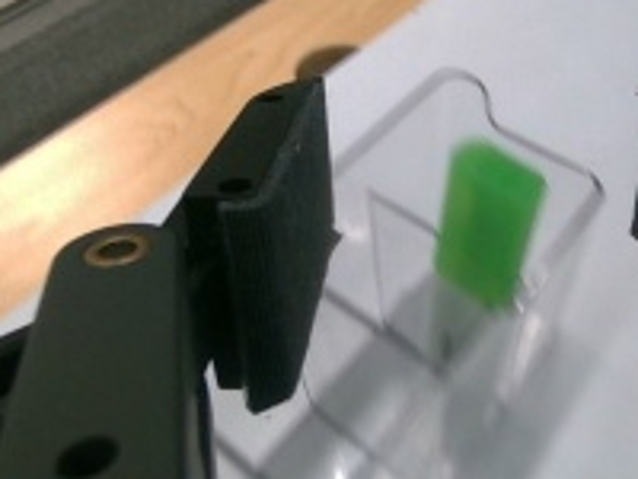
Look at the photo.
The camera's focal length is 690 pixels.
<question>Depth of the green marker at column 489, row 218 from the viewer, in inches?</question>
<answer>6.4 inches</answer>
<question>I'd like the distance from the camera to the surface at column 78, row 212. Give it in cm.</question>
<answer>36.4 centimetres</answer>
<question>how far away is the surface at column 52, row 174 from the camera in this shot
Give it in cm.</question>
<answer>38.4 centimetres</answer>
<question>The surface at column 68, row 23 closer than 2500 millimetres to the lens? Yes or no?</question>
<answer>yes</answer>
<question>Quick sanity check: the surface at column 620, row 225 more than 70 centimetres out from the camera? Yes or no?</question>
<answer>no</answer>
